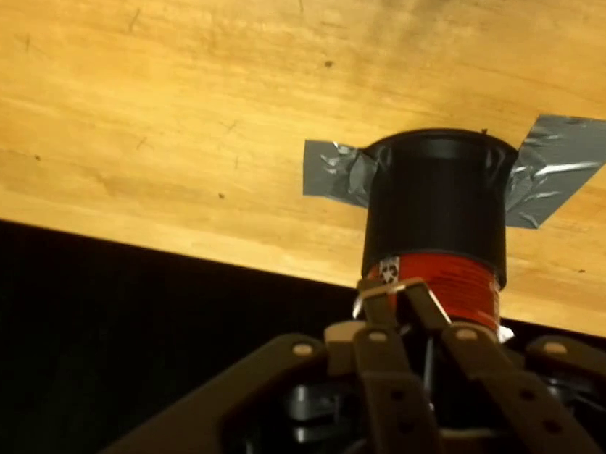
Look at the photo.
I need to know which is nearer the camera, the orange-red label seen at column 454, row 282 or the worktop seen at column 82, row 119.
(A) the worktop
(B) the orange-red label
(B) the orange-red label
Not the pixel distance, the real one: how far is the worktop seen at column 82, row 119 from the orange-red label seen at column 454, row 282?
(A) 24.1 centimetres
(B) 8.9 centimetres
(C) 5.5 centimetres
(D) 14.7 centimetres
(A) 24.1 centimetres
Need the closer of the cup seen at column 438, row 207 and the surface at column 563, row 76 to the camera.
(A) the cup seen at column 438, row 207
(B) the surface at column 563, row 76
(B) the surface at column 563, row 76
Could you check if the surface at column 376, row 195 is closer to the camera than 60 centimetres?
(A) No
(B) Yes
(B) Yes
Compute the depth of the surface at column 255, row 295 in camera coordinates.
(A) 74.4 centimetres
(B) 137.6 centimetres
(A) 74.4 centimetres
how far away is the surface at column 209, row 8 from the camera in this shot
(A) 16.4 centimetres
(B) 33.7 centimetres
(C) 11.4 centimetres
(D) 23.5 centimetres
(D) 23.5 centimetres
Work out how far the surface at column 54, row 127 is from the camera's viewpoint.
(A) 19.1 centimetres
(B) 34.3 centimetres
(B) 34.3 centimetres
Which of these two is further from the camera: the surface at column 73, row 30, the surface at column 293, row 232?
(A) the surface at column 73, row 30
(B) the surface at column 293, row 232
(B) the surface at column 293, row 232
